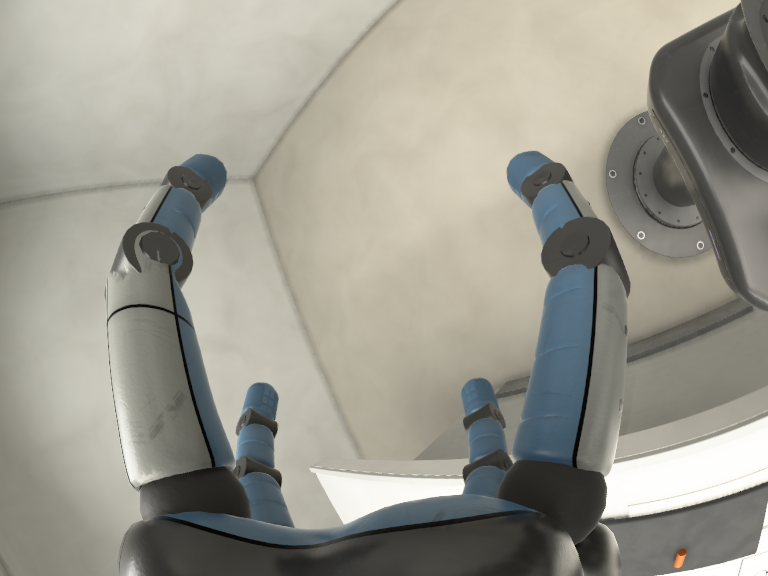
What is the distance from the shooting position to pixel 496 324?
1.26 meters

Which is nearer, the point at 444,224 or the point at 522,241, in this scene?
the point at 522,241

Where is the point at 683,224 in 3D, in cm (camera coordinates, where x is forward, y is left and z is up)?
(64.3, -84.9, 18.0)

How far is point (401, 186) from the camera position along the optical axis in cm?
143.6

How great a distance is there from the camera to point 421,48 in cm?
120.3

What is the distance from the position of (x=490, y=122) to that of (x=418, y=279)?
2.448 feet

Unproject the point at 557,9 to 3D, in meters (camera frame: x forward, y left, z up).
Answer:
(0.791, -0.652, 1.046)

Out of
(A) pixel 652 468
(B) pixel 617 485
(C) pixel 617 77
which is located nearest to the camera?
(A) pixel 652 468

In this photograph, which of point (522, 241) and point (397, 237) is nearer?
point (522, 241)

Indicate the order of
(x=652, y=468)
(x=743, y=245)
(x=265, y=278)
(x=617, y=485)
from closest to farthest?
(x=743, y=245) → (x=652, y=468) → (x=617, y=485) → (x=265, y=278)

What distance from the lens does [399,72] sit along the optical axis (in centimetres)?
130.6

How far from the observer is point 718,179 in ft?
0.59

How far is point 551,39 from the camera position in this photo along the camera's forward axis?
33.57 inches

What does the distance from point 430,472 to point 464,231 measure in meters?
0.94

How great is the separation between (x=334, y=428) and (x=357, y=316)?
0.81 meters

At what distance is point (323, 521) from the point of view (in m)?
1.66

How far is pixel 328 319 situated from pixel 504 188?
4.173 feet

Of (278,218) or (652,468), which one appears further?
(278,218)

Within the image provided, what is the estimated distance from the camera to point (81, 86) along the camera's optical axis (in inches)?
31.55

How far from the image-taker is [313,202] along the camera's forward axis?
1.86m

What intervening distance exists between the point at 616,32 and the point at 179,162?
233.7 centimetres

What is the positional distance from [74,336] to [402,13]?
2.31 m

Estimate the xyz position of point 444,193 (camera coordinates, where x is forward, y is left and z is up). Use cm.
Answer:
(130.3, -25.0, 39.1)
